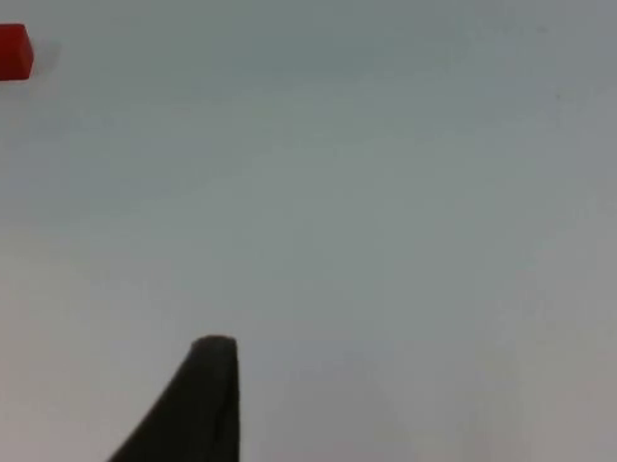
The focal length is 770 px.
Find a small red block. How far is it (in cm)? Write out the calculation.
Position in the image: (6, 51)
Edges: (5, 24), (5, 80)
Apparent span = 80 - 24 = 56 px
Physical span: about 4.0 cm
Depth = focal length * physical span / apparent span = 770 * 4.0 / 56 = 55.0 cm
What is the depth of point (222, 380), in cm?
9.8
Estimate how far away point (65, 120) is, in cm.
54.3
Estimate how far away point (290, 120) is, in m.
0.543
